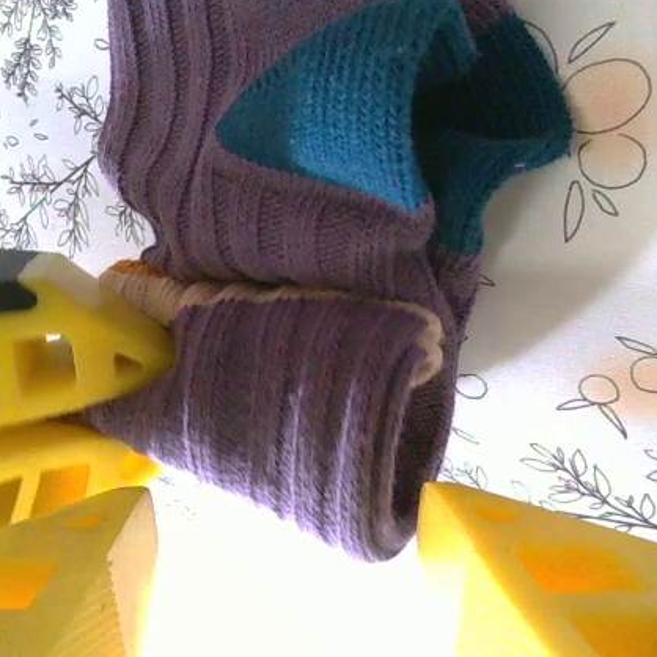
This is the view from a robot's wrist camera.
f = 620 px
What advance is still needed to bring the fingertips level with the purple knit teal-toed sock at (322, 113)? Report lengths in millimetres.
Around 26 millimetres to go.
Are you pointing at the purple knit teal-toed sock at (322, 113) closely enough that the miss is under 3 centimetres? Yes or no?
No.
